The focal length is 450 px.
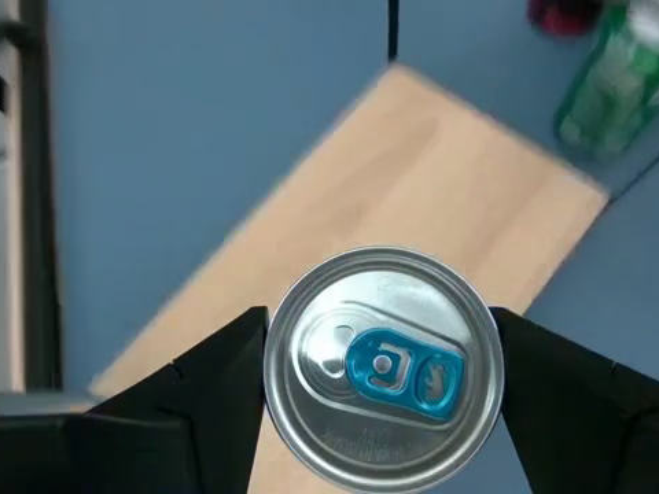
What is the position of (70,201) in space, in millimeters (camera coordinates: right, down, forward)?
(-253, -45, 436)

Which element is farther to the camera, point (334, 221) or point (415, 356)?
point (334, 221)

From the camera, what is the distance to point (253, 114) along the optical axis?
0.444 m

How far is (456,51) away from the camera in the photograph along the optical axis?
434 millimetres

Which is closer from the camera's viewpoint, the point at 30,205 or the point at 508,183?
the point at 508,183

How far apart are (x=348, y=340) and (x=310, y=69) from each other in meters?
0.403

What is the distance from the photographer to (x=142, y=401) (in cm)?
6.3

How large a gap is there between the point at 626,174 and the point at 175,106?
429 millimetres

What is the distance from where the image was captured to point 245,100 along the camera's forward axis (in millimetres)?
450

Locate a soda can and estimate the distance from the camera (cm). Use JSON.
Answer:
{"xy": [276, 360], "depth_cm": 9.6}

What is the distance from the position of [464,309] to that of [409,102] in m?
0.303

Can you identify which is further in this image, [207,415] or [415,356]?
[415,356]

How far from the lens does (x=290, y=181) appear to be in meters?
0.359

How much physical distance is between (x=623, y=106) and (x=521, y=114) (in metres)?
0.109

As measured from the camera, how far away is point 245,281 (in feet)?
1.128

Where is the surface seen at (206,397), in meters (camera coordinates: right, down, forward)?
(-0.018, 0.022, 0.066)

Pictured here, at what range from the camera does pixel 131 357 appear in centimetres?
33.5

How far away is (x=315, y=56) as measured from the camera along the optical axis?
45.2 cm
